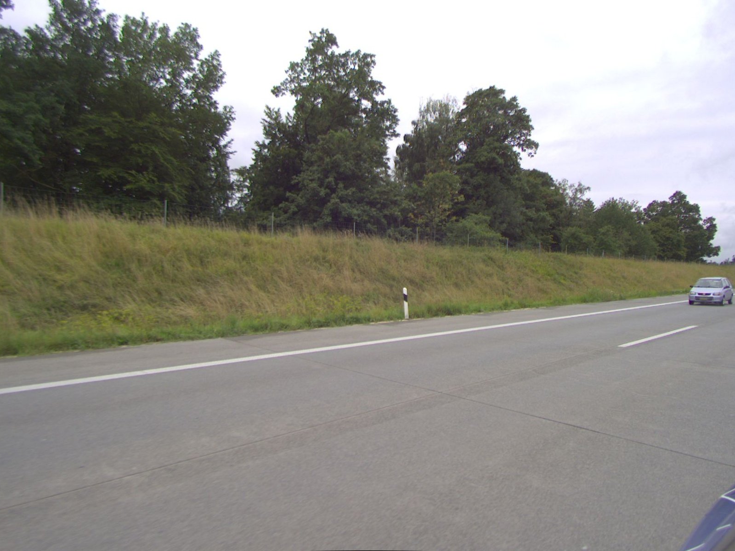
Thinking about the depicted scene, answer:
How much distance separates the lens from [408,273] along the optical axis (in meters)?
23.6

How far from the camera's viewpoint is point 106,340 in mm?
9636

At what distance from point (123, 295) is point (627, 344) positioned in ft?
45.7

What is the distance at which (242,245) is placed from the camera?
1923 cm

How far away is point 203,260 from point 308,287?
412cm

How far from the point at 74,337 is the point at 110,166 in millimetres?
31884

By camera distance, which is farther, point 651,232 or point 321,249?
point 651,232

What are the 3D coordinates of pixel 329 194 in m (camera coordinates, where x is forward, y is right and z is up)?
(33.68, -2.81, 5.77)

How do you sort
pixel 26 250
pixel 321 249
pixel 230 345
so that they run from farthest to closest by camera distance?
pixel 321 249 → pixel 26 250 → pixel 230 345

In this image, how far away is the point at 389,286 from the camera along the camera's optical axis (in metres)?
21.4

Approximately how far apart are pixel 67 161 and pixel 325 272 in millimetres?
30222

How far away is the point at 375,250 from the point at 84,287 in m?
13.7

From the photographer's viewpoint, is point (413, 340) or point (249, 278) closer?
point (413, 340)

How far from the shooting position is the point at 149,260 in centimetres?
1593

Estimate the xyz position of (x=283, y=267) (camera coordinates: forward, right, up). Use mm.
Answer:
(18799, -3467, 313)

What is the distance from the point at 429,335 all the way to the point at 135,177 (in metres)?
35.3

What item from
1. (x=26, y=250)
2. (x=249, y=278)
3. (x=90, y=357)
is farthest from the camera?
(x=249, y=278)

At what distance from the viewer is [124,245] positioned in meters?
15.9

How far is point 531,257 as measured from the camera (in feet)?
115

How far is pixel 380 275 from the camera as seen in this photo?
22142 millimetres

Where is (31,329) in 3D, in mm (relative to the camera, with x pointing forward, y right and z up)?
(9402, -6882, -1074)

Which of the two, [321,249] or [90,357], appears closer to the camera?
[90,357]

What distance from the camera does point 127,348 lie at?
920cm
